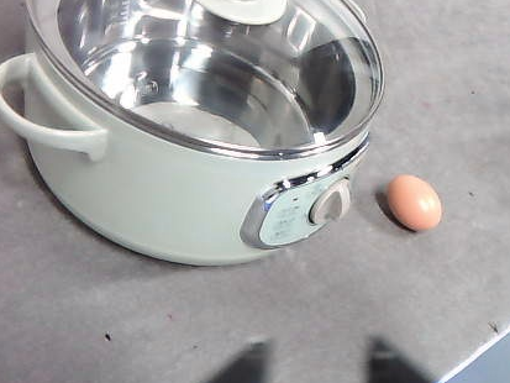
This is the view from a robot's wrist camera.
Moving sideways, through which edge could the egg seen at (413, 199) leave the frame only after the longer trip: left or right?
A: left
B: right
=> A
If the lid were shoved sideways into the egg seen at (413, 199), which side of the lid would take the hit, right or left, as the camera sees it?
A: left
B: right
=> B
